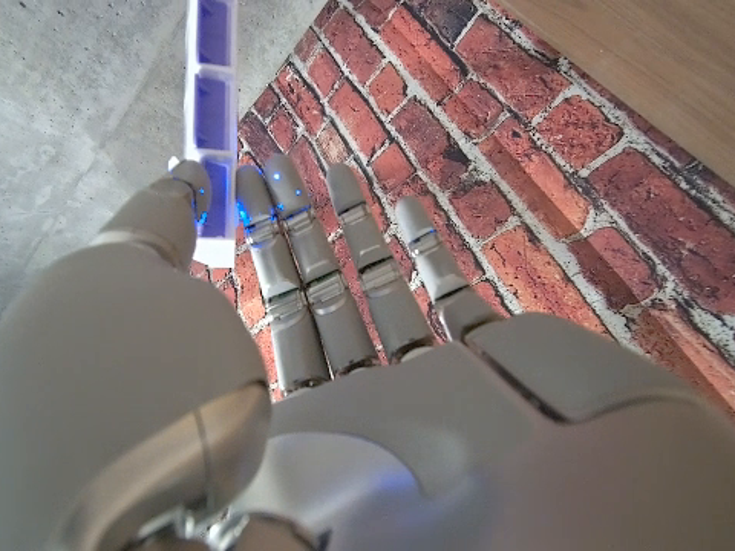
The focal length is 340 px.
Not the pixel distance, the real one: how far is the spot at pixel [674, 320] from the spot at pixel [608, 332] (inches)? A rough figure will do. Answer: Around 2 in, point to point.
Figure out the depth difference between the spot at pixel [86, 88] and the closer spot at pixel [608, 332]
Use inches. A rough figure will do. Answer: By about 11 in.
Of the two, the spot at pixel [473, 161] and the spot at pixel [674, 320], which is closest to the camera? Answer: I'd say the spot at pixel [674, 320].
What's the front-to-back distance from the spot at pixel [558, 234] to the spot at pixel [40, 158], relative to the camera (inches)? A rough figure will do. Answer: The spot at pixel [40, 158] is farther by 11 in.
In this photo, does the spot at pixel [319, 124] lie less than 60 in from the point the shot was taken from? Answer: yes
How far is it from the spot at pixel [558, 234] over to the spot at pixel [473, 161] (inches)? A rough figure will do. Answer: It comes to 6 in.
what's the real distance the spot at pixel [40, 158] to the spot at pixel [86, 88]
Use inches. A rough figure will do. Answer: Around 9 in, point to point.
